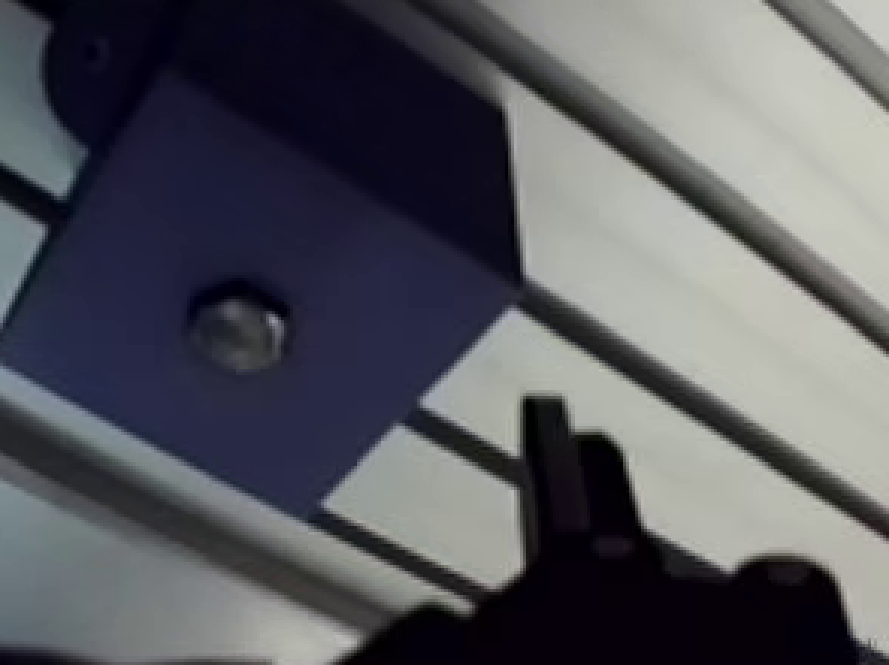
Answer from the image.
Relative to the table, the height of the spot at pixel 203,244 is 7.0 cm.
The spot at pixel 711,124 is 0.0 cm above the table.
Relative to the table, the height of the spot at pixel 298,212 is 7.1 cm.
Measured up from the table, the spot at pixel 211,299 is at 7.2 cm.
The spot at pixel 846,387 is 0.0 cm above the table.
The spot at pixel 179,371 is 7.1 cm above the table.
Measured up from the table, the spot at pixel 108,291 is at 7.1 cm.
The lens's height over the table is 23.8 cm.
